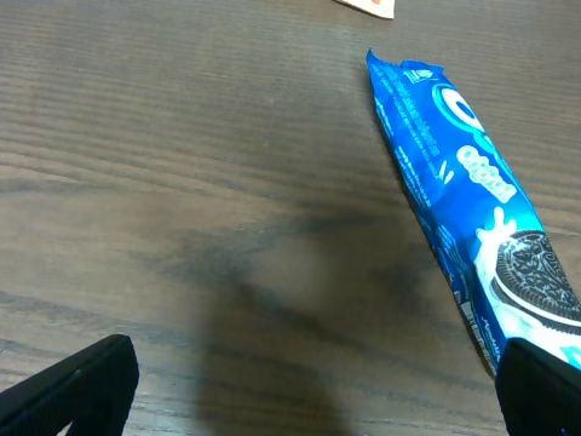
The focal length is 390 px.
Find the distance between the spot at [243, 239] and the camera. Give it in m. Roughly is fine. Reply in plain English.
In this image, the depth of the spot at [243, 239] is roughly 0.20 m.
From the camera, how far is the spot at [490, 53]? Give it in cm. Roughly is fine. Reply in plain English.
Along the camera's viewing axis, the spot at [490, 53] is 25 cm out.
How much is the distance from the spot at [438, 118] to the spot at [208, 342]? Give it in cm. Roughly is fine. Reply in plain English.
The vector from the spot at [438, 118] to the spot at [208, 342] has a length of 15 cm.
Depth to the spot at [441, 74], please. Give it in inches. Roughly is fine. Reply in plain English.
The depth of the spot at [441, 74] is 8 in.
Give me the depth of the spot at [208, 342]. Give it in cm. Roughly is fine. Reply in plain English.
Measured from the camera, the spot at [208, 342] is 19 cm away.
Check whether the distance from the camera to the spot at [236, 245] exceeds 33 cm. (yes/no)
no
